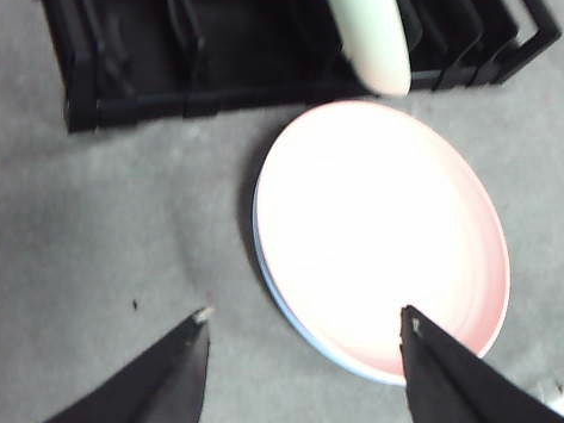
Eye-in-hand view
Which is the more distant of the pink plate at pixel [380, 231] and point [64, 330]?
The pink plate at pixel [380, 231].
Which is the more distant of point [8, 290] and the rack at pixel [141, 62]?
The rack at pixel [141, 62].
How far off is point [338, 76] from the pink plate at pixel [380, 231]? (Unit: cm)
Approx. 12.3 cm.
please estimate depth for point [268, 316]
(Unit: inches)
Approx. 13.7 in.
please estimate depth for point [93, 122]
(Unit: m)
Approx. 0.341 m.
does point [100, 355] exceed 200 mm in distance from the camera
Yes.
